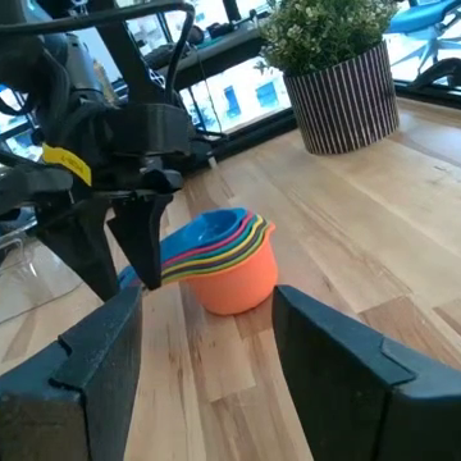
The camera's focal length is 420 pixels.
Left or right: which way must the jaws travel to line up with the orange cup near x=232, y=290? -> right
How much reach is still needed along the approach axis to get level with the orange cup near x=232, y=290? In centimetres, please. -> 21.1
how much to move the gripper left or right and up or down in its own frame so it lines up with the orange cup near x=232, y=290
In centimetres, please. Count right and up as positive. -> 3.8, -11.0
